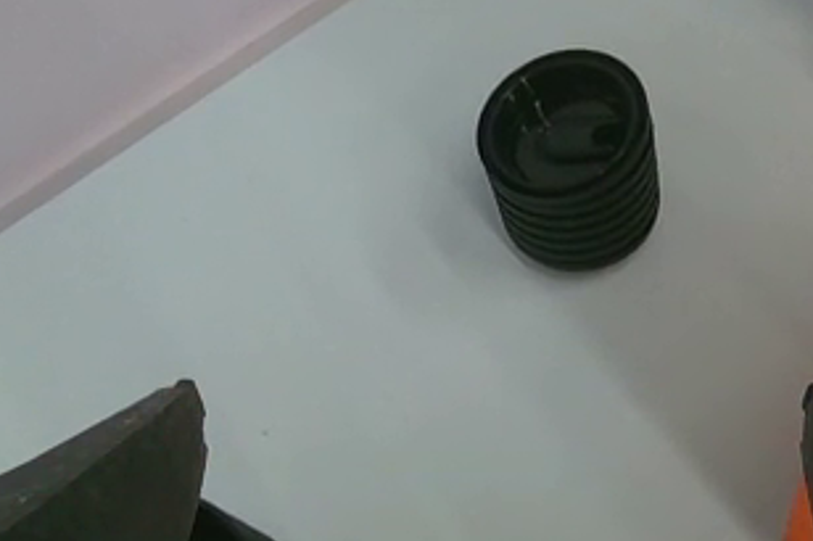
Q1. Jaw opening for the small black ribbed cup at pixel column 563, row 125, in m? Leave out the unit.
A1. 0.084

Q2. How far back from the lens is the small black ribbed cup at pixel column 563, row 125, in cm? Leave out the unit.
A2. 54.6

